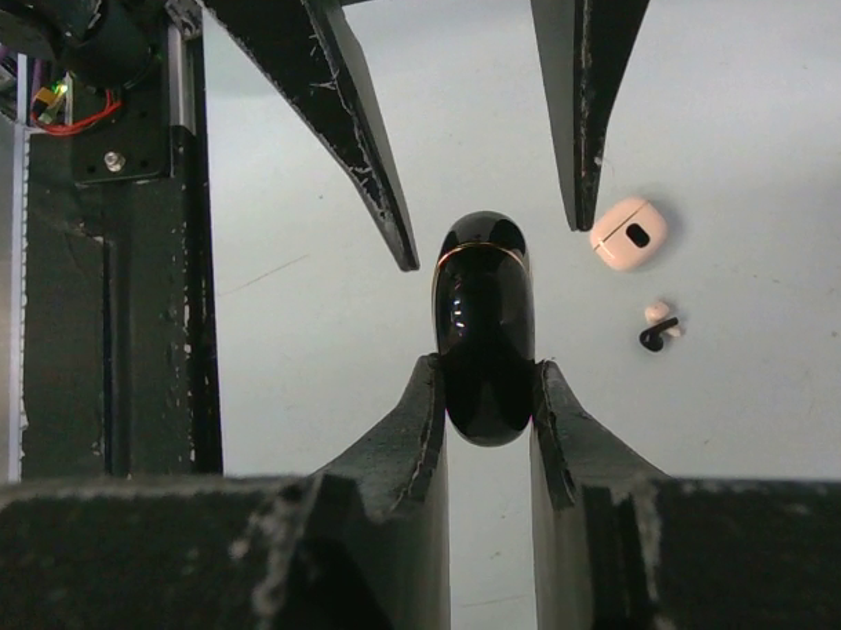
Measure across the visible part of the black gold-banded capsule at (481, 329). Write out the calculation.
Real size ~ 2.2 cm
Edges: (434, 332), (533, 326)
Size in the image = sqrt((533 - 434)**2 + (332 - 326)**2) = 99 px
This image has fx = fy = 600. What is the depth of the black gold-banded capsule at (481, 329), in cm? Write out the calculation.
Distance = focal length * real size / size in the image = 600 * 2.2 / 99 = 13.3 cm
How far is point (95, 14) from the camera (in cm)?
39.9
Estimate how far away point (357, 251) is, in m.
0.446
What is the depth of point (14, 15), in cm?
33.9
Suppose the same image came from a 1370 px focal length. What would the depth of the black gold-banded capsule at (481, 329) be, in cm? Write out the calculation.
Distance = focal length * real size / size in the image = 1370 * 2.2 / 99 = 30.4 cm
